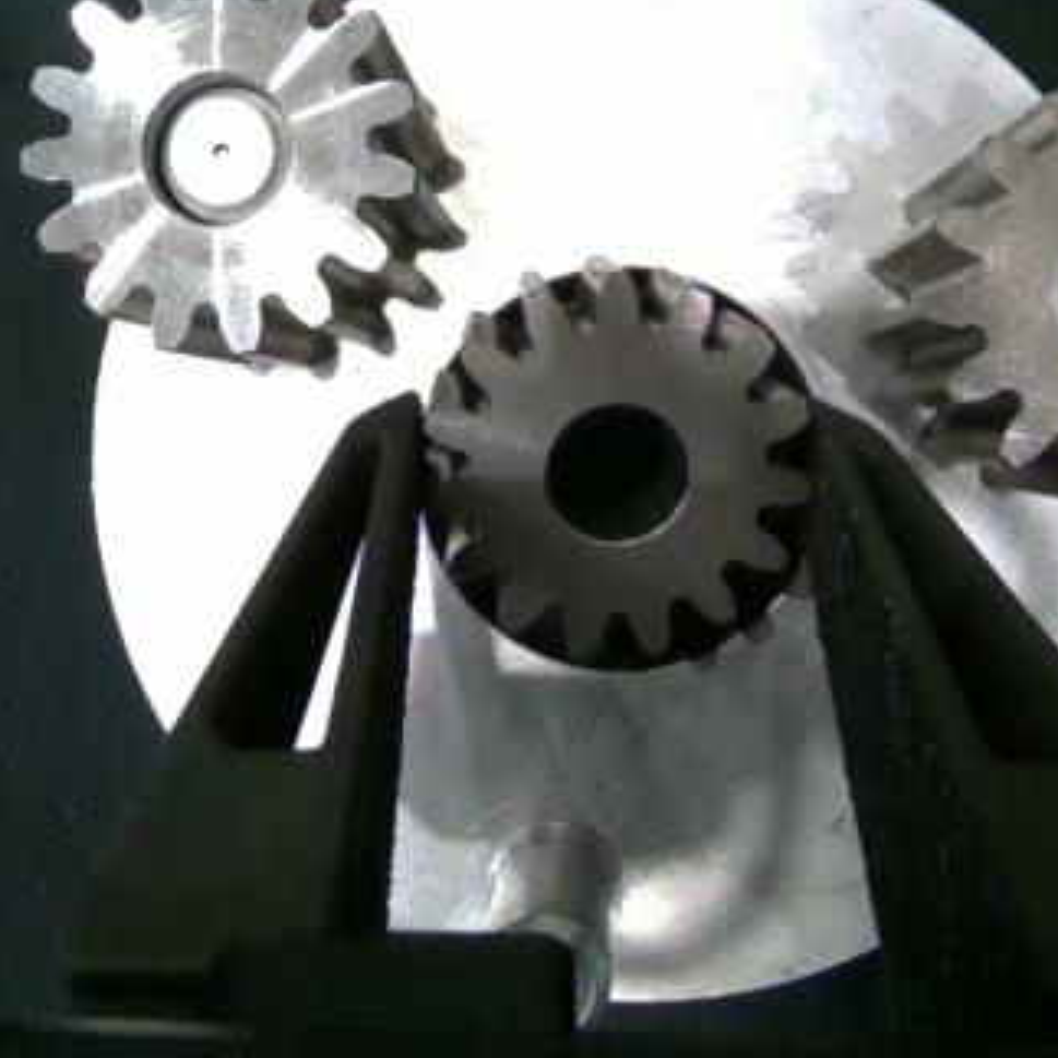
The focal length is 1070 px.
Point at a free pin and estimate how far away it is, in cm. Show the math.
Position in the image: (545, 869)
Endpoints: (489, 918), (610, 923)
Apparent size = sqrt((610 - 489)^2 + (923 - 918)^2) = 121 px
True size ≈ 1.4 cm
Distance from the camera = focal length * true size / apparent size = 1070 * 1.4 / 121 = 12.4 cm
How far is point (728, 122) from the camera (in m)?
0.13
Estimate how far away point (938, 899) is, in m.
0.08
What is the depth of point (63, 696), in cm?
14.6
